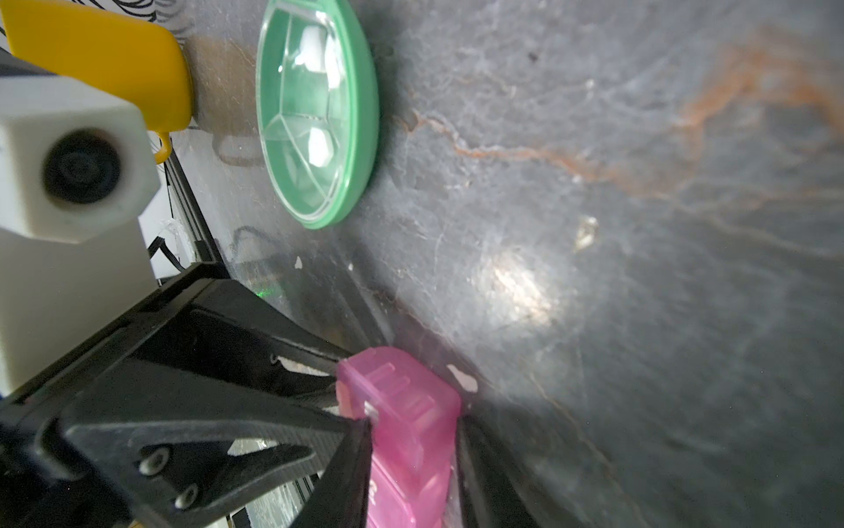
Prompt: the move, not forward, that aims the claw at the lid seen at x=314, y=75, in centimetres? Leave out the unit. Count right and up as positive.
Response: [-3.6, +9.6]

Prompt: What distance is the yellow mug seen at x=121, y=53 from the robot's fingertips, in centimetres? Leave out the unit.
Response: 32.6

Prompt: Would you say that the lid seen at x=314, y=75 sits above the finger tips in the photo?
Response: yes

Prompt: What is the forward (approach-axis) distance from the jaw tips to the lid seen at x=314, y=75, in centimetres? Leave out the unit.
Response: 5.8

